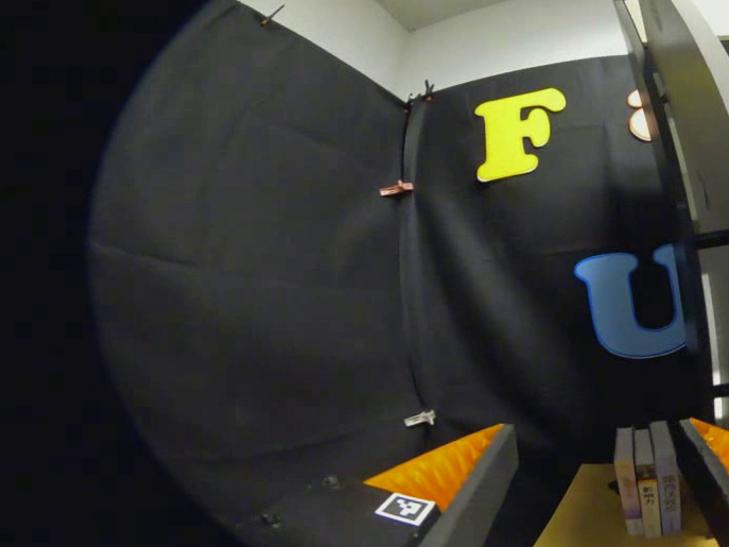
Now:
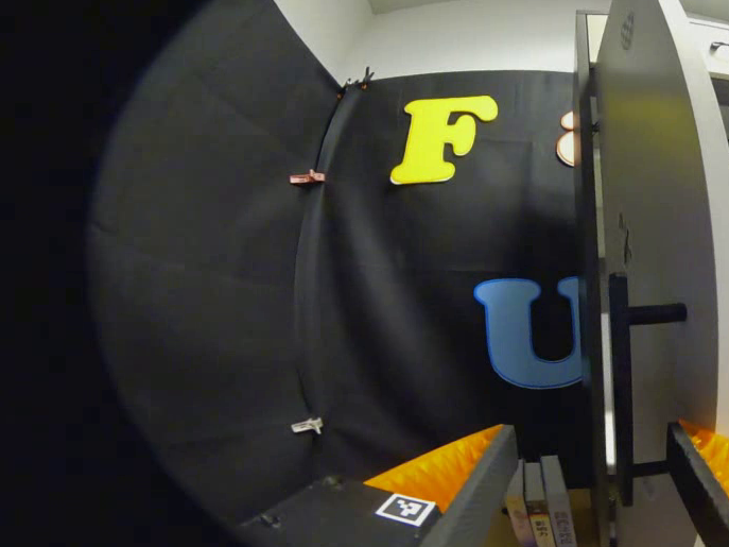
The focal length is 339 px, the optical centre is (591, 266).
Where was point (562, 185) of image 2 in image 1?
[643, 159]
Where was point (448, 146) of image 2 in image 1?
[526, 139]
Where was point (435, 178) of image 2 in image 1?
[521, 171]
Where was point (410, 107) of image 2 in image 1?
[480, 110]
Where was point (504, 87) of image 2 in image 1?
[565, 78]
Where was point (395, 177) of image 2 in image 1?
[482, 176]
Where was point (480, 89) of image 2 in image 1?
[542, 83]
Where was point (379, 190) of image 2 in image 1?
[468, 190]
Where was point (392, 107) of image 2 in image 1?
[462, 113]
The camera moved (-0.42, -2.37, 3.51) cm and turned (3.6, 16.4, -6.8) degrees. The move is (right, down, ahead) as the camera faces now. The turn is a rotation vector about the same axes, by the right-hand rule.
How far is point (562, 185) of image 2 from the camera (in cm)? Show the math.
Match in image 1: (643, 159)
Lens distortion: too large to triangulate
Estimated depth ≈ 78.1 cm
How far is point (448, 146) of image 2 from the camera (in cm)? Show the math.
Match in image 1: (526, 139)
Lens distortion: too large to triangulate
Estimated depth ≈ 74.7 cm
